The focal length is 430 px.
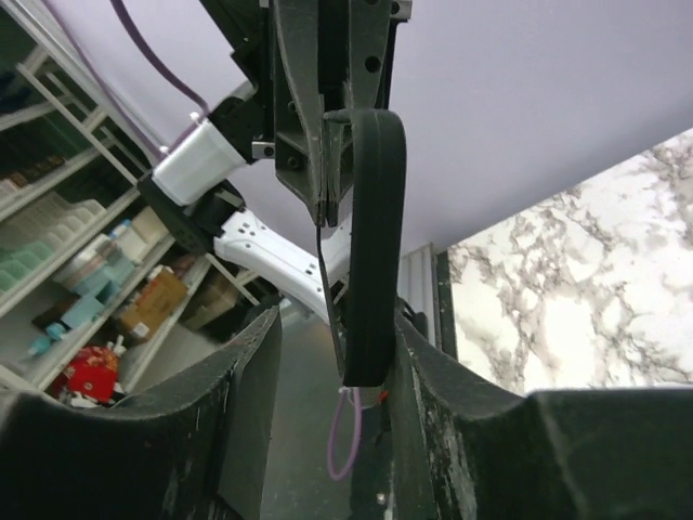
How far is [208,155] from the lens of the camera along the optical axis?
429mm

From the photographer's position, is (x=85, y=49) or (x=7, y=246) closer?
(x=85, y=49)

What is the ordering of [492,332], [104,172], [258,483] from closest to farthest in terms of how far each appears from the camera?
[258,483] → [492,332] → [104,172]

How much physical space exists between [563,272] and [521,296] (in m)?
0.063

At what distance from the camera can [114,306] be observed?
83.73 inches

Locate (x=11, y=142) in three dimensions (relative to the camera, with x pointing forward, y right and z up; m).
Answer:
(2.147, -1.728, 0.613)

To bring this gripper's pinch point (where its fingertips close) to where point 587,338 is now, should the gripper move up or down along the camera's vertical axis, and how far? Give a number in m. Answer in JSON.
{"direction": "down", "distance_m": 0.066}

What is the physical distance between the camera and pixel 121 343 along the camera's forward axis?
6.822 feet

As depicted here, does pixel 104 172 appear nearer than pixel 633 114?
No

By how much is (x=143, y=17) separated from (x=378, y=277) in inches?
28.93

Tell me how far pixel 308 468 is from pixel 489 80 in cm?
62.9

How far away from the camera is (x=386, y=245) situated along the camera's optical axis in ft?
0.347

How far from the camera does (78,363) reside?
1.876 m

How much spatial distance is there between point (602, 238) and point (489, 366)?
0.764 feet

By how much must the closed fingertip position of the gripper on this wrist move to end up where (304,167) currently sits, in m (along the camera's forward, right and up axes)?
(0.080, -0.018, 0.071)

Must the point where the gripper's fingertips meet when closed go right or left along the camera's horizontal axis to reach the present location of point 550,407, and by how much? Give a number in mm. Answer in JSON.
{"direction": "right", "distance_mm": 22}

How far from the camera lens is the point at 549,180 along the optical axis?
71.8 cm

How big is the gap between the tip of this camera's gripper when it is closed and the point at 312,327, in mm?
747

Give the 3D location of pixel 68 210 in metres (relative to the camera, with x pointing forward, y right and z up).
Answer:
(2.335, -1.558, 0.287)

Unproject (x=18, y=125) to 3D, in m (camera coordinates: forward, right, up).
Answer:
(2.216, -1.743, 0.723)

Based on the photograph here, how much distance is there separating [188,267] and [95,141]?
2.958 ft

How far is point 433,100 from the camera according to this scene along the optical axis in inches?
26.42

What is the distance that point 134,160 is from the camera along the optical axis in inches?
102.48

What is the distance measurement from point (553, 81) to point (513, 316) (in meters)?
0.359

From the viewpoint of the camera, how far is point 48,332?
6.784ft

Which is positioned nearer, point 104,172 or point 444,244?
point 444,244

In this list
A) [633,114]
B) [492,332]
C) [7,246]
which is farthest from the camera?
[7,246]
